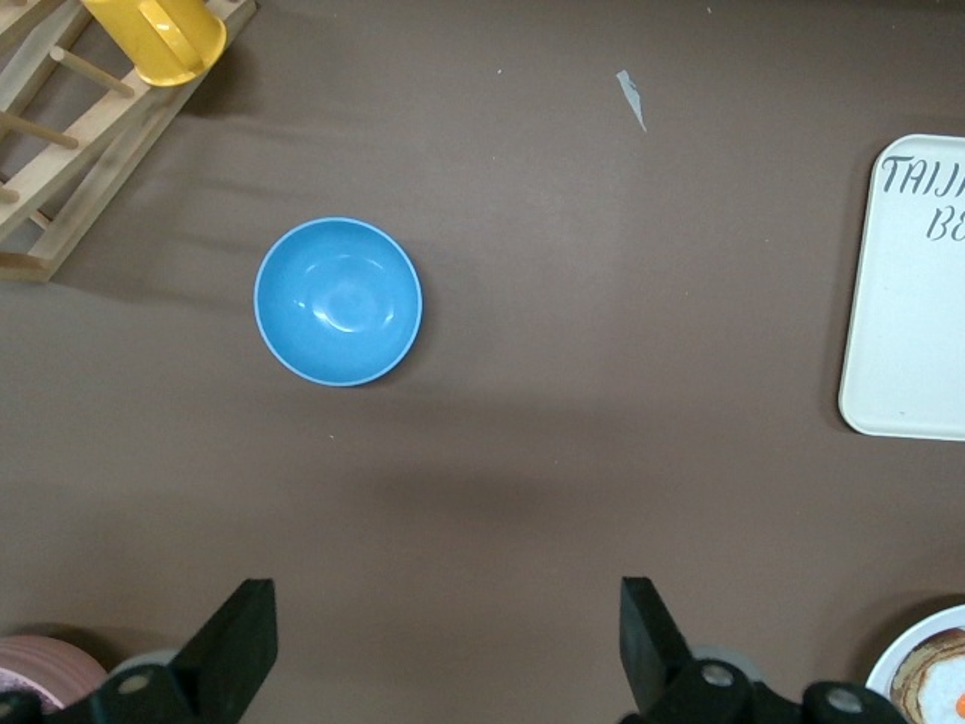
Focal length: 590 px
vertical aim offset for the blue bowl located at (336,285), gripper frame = up: 103 millimeters
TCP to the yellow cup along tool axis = 256 millimeters
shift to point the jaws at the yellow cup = left: 206 millimeters, then up: 267 millimeters
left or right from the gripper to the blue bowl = left
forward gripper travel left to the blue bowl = 349 millimeters
